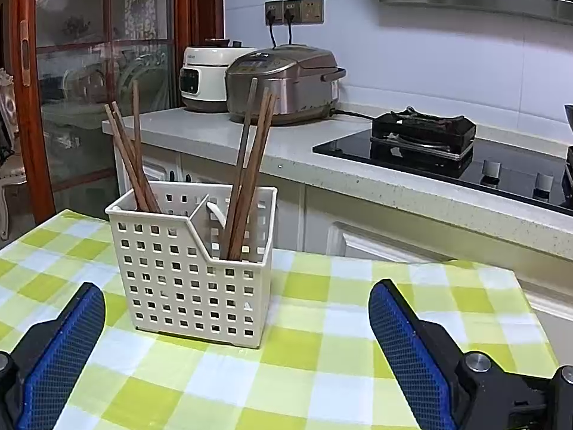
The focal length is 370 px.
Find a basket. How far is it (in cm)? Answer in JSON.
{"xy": [180, 289], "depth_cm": 34.0}
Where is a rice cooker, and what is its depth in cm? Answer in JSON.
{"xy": [203, 63], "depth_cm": 115.3}
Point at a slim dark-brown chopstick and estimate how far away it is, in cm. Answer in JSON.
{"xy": [236, 181], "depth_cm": 35.3}
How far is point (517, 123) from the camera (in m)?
0.802
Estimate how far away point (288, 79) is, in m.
0.920
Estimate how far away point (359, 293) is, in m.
0.434
